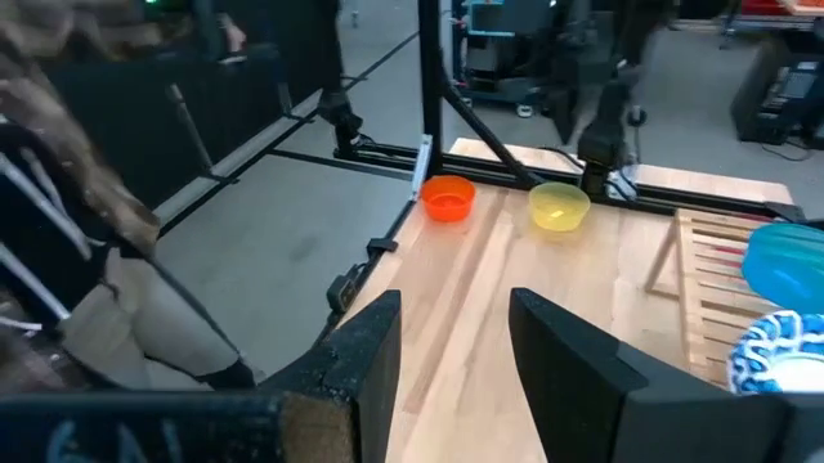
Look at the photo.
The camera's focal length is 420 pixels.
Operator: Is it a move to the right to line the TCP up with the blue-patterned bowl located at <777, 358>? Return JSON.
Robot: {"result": true}
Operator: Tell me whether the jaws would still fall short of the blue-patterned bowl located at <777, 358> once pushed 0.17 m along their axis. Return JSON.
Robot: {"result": true}
